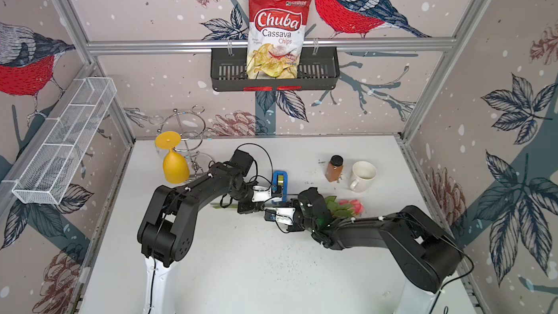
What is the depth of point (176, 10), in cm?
88.5
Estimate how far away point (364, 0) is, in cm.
88.1
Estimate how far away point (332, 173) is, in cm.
107.4
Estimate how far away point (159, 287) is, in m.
0.59
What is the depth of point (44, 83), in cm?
79.7
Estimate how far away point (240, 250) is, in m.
0.92
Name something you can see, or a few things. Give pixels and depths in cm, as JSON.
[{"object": "white wire mesh shelf", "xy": [45, 176], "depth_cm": 71.7}, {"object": "Chuba cassava chips bag", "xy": [276, 24], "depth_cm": 84.4}, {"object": "yellow upside-down wine glass", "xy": [176, 166], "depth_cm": 93.2}]
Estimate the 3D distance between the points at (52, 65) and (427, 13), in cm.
112.8
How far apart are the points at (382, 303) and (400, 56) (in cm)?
80.1
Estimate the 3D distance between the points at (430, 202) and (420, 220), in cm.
63.6
